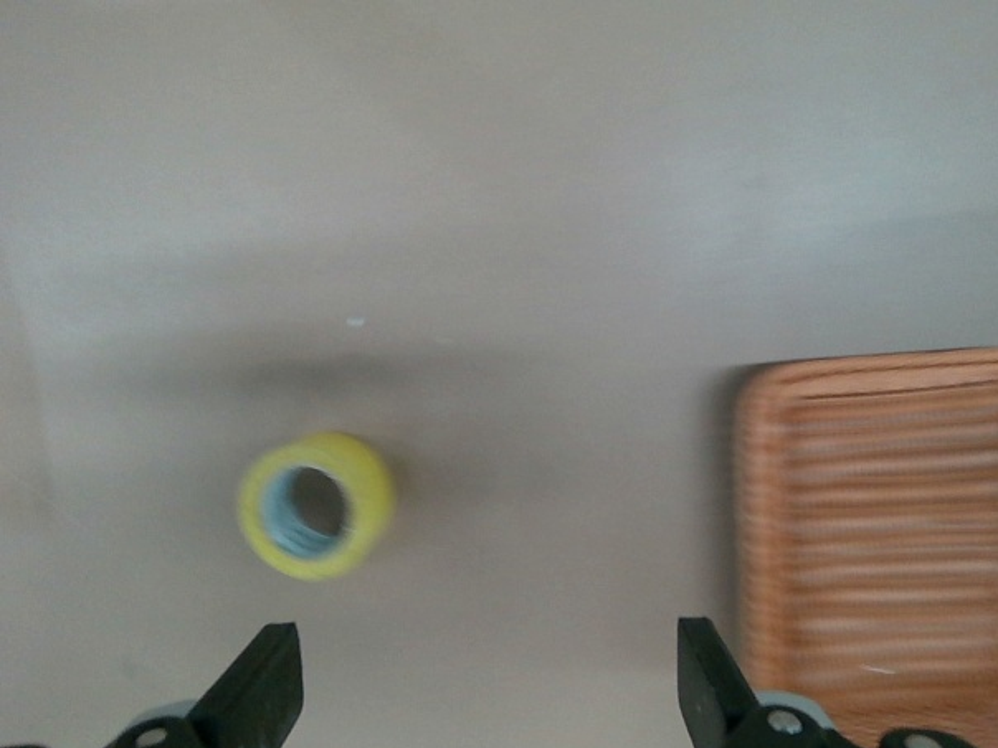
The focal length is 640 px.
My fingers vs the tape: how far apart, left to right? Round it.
Left by 7 inches

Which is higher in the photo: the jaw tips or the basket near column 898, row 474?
The basket near column 898, row 474

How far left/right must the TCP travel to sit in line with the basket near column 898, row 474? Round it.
Right by 12 inches

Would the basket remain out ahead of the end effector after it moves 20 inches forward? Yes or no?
No

